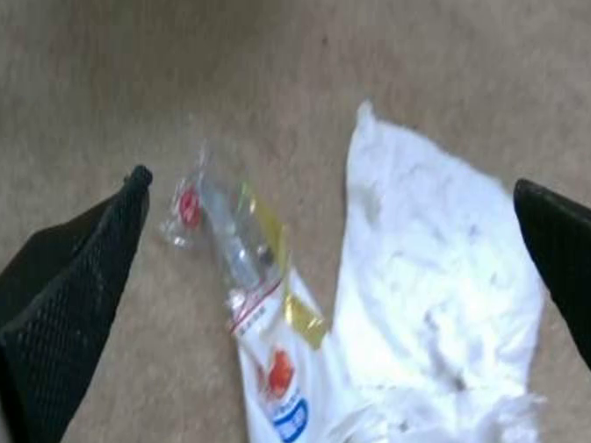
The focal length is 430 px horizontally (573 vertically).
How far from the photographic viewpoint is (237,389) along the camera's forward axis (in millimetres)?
199

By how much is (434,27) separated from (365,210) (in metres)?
0.151

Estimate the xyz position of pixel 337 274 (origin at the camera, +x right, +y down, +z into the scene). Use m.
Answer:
(0.022, 0.021, 0.229)

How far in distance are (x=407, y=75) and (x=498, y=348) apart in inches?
5.93

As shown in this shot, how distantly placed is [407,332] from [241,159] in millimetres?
115

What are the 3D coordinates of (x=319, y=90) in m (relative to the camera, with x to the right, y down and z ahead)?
(0.015, -0.064, 0.275)

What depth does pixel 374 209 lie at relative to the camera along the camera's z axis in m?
0.240

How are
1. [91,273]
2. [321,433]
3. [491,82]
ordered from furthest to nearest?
[491,82]
[321,433]
[91,273]

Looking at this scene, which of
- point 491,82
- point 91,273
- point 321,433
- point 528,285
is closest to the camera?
point 91,273

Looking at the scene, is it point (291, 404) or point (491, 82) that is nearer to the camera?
point (291, 404)

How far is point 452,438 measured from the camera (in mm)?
198

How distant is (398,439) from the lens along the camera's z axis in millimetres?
194

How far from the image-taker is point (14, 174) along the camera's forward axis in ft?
0.703

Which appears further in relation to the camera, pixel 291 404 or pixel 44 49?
pixel 44 49

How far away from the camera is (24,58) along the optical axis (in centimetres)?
23.9

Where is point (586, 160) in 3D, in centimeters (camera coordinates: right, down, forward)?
(20.8, -3.3, 30.0)

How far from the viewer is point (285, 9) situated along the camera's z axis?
0.297 metres

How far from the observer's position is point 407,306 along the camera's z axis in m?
0.220

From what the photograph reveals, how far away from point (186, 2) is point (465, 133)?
7.85 inches

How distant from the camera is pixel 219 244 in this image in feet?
0.729

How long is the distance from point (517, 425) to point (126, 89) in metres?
0.247

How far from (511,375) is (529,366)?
18 millimetres

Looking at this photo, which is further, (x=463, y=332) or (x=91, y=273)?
(x=463, y=332)
